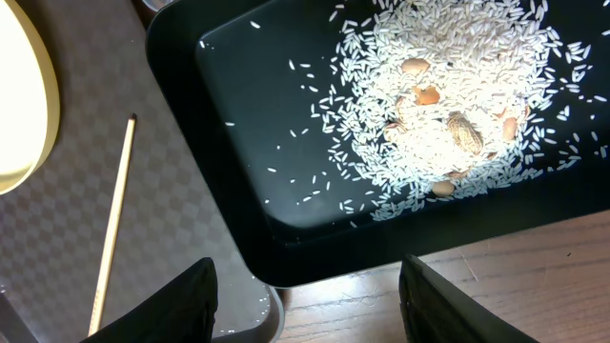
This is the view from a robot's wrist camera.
[INFO] camera depth of the point at 358,177: 8.6 inches.
[INFO] real distance the point at 408,191 to the point at 269,134: 4.2 inches.
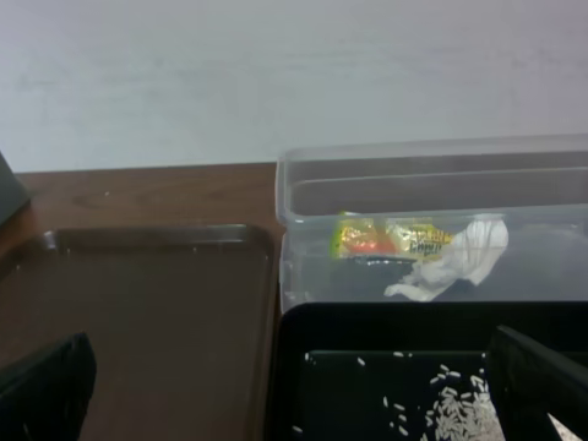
[INFO] camera depth of the point at 407,103: 22.3 inches.
[INFO] real distance the point at 158,338 to the point at 129,330: 1.2 inches.
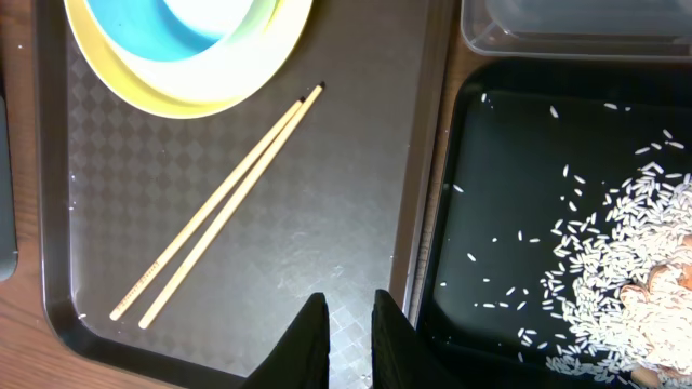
[INFO] camera depth of the point at 520,80: 8.0 inches.
[INFO] real distance the point at 520,80 to the point at 619,49: 2.0 inches.
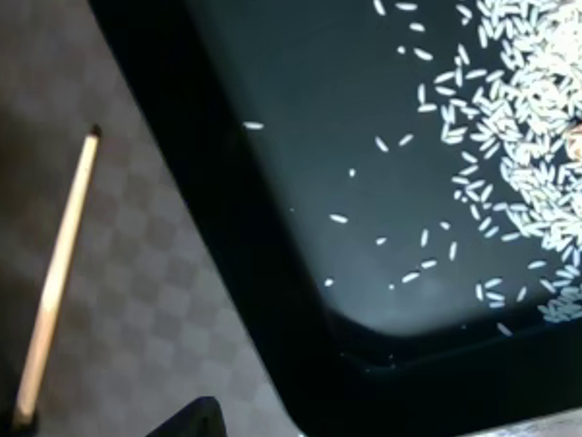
[INFO] camera depth of the point at 486,341: 8.8 inches.
[INFO] real distance the point at 57,174 to the point at 325,426: 5.6 inches.
